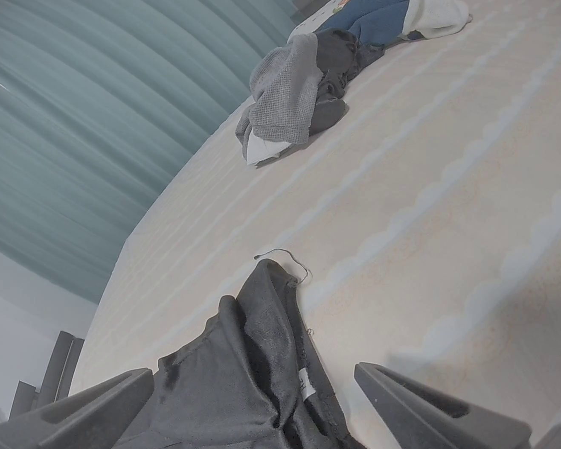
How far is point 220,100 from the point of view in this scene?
1.346m

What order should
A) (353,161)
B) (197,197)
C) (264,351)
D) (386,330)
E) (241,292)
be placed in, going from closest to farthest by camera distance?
(386,330), (264,351), (241,292), (353,161), (197,197)

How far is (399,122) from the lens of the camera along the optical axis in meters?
0.216

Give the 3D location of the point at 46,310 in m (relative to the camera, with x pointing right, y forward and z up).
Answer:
(-2.322, 1.347, -0.770)

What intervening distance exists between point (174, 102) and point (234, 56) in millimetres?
482

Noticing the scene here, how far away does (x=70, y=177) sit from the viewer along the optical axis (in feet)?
4.053

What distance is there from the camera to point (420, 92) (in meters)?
0.221

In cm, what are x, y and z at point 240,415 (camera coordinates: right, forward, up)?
(-2.2, 11.0, -12.3)

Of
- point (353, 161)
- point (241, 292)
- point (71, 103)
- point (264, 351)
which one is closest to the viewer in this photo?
point (264, 351)

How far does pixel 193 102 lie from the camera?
1.299 m

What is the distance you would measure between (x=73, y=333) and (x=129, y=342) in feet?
7.440

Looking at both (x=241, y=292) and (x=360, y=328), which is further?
(x=241, y=292)

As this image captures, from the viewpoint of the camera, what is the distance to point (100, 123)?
1152mm

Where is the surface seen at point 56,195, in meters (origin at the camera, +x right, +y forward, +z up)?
(-1.772, 1.247, 0.314)

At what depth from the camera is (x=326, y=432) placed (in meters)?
0.086

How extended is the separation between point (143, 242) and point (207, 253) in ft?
1.997

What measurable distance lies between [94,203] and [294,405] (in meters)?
1.994

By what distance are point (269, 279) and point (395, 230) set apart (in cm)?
9.9

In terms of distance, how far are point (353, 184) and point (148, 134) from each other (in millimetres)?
1564

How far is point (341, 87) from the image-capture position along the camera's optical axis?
13.43 inches

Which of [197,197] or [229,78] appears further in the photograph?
[229,78]

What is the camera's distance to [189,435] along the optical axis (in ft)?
0.384

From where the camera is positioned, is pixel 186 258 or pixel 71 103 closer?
pixel 186 258
